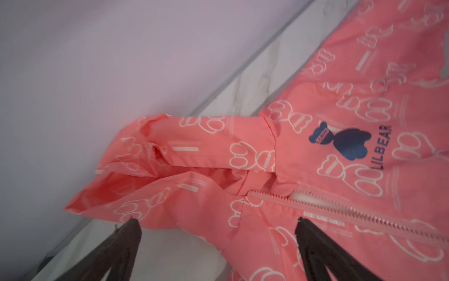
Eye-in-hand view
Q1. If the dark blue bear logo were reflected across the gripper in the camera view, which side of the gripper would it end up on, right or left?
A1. left

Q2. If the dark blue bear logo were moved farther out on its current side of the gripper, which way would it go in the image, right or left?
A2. right

